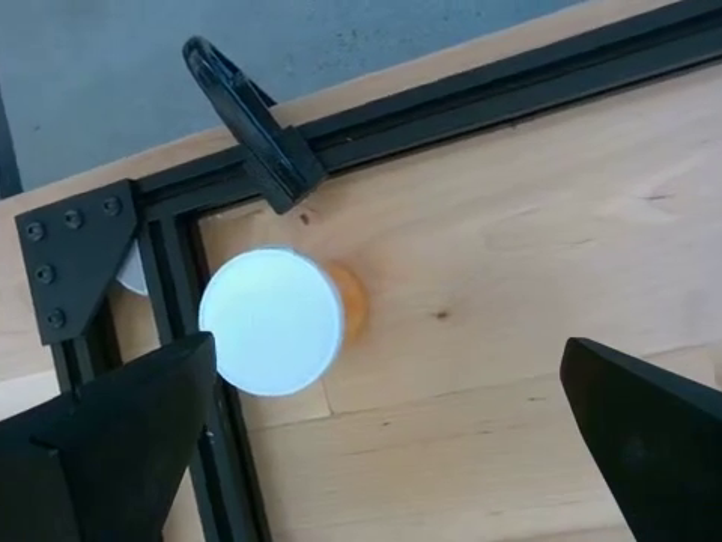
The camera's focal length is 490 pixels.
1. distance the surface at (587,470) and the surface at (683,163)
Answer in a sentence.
The distance from the surface at (587,470) to the surface at (683,163) is 124 mm.
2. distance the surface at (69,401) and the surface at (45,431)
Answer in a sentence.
The distance from the surface at (69,401) to the surface at (45,431) is 9 mm.
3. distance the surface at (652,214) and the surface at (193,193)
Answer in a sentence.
The distance from the surface at (652,214) to the surface at (193,193) is 183 mm.
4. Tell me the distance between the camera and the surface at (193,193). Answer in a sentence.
The surface at (193,193) has a depth from the camera of 203 mm.
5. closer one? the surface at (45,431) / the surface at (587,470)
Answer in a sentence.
From the camera's viewpoint, the closer of the surface at (45,431) and the surface at (587,470) is the surface at (45,431).
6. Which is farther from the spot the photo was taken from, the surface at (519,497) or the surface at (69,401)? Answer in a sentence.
Between the surface at (519,497) and the surface at (69,401), the more distant from the lens is the surface at (519,497).
